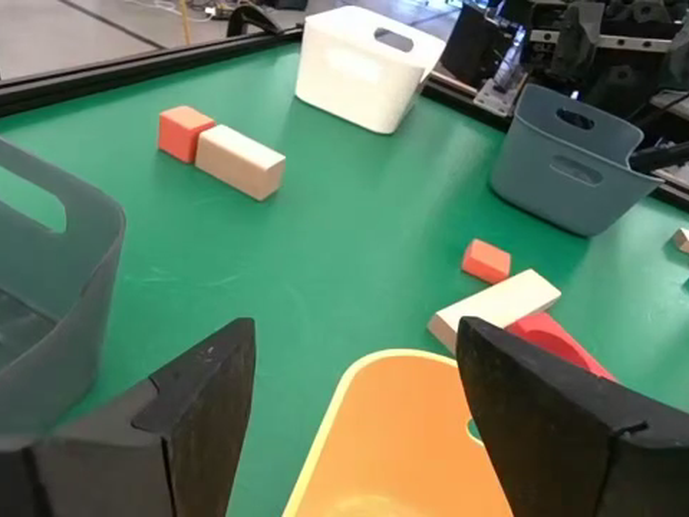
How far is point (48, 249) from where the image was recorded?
19.7cm

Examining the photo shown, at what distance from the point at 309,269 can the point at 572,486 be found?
0.821 ft

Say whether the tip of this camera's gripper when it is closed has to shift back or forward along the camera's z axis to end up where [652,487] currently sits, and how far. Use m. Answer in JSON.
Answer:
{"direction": "back", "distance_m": 0.054}

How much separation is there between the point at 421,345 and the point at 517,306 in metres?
0.08

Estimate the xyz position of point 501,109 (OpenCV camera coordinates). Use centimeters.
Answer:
(22.8, -21.7, 69.6)

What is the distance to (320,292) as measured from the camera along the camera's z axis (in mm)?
297

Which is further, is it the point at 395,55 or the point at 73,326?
the point at 395,55

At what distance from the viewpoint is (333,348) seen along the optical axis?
262 millimetres

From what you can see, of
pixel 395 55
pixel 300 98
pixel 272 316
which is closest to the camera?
pixel 272 316

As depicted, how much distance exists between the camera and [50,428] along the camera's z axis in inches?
6.75

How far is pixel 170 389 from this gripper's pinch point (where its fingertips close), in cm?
5.2

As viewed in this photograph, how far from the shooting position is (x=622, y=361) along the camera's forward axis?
343 millimetres

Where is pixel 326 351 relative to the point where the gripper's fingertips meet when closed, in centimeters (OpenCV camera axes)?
(-1.3, 3.1, 14.8)

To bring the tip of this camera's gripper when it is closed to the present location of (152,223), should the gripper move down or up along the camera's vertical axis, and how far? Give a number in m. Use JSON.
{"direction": "up", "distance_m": 0.043}

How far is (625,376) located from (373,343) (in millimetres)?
187

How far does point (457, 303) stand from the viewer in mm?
304

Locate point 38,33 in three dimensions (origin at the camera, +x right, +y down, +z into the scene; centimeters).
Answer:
(-173.3, -127.1, 250.1)

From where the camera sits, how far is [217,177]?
0.35m

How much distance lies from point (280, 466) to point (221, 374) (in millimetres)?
140

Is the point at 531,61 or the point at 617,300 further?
the point at 531,61

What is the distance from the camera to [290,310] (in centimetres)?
27.5

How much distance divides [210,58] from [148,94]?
0.14m

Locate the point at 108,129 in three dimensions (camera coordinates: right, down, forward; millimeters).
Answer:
(-192, -105, 365)

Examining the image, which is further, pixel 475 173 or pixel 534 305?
pixel 475 173

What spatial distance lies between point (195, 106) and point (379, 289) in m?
0.27

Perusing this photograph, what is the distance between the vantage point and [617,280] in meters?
0.44

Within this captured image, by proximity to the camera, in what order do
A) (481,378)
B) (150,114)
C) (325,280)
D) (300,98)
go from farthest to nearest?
(300,98), (150,114), (325,280), (481,378)
